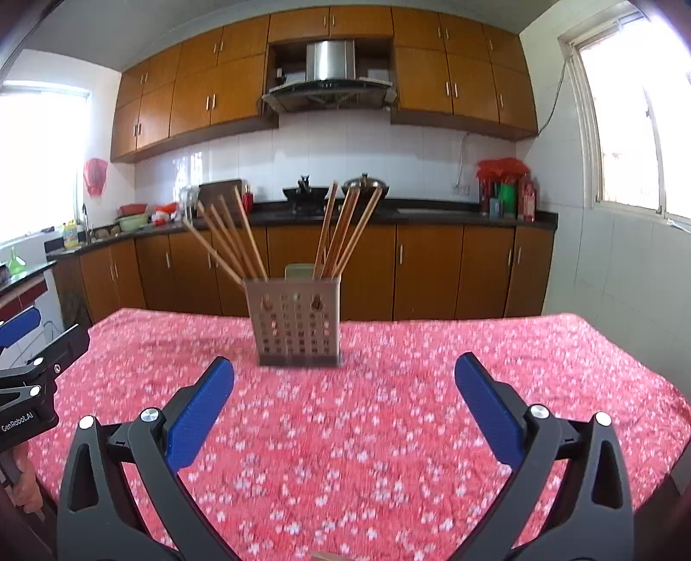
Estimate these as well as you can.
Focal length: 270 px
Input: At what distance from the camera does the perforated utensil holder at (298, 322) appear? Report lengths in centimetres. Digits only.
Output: 36
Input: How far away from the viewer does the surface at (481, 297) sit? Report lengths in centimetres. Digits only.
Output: 157
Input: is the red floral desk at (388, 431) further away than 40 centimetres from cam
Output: no
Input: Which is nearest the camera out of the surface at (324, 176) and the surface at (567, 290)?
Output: surface at (567, 290)
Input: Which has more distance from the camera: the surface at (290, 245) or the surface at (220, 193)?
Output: surface at (220, 193)
